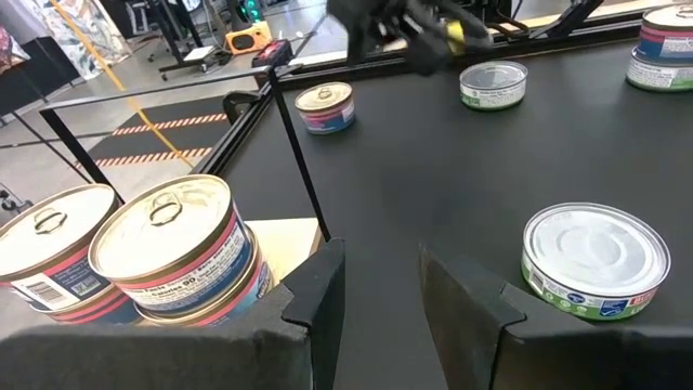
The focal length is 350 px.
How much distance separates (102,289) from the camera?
23.4cm

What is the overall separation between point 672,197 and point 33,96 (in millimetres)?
5417

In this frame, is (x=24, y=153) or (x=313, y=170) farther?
(x=24, y=153)

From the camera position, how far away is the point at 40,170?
2.838 metres

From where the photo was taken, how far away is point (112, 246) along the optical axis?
207mm

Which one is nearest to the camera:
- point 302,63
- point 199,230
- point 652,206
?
point 199,230

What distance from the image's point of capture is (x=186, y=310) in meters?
0.205

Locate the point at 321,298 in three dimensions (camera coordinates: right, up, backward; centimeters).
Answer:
(-0.5, -1.9, -6.8)

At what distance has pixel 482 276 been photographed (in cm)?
7.8

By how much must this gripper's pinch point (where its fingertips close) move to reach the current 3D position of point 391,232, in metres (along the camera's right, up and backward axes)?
(0.031, -0.014, -0.234)

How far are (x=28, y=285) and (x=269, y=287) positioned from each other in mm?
144

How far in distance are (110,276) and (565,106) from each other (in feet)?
1.641

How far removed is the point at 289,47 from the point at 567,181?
293.6 cm

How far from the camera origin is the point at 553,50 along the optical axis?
56.5 cm

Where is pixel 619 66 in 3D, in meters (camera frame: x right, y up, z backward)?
(0.377, 0.183, -0.483)

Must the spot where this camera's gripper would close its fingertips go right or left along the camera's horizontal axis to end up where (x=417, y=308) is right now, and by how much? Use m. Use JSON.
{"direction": "right", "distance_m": 0.043}

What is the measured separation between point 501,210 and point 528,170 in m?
0.068

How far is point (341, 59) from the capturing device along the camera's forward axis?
2.343ft

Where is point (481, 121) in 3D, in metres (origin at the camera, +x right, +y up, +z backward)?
(0.172, 0.099, -0.455)

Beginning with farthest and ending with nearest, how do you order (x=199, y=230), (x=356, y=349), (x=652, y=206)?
1. (x=652, y=206)
2. (x=356, y=349)
3. (x=199, y=230)

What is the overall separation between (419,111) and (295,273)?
47.2cm

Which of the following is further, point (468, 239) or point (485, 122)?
point (485, 122)

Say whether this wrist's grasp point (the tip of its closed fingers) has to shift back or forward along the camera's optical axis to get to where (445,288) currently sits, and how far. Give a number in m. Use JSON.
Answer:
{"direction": "back", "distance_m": 0.026}

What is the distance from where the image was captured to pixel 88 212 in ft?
0.789

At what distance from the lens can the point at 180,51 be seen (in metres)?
3.814

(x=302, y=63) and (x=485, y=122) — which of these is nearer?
(x=485, y=122)

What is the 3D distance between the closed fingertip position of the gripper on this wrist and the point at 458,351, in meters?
0.039
